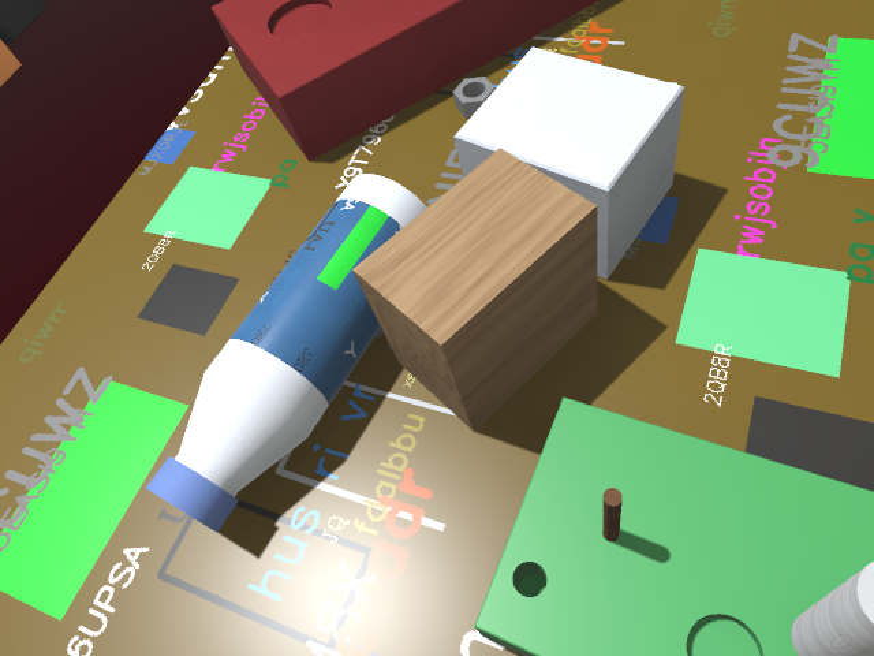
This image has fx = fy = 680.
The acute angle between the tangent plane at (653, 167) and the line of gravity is 0°.
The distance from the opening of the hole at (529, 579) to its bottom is 0.018 meters.
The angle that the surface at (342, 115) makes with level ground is 90°.
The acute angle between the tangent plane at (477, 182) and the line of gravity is 90°.
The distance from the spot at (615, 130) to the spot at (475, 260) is 0.083 meters.
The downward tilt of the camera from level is 56°.
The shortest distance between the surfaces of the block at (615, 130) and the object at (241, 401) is 0.023 meters.
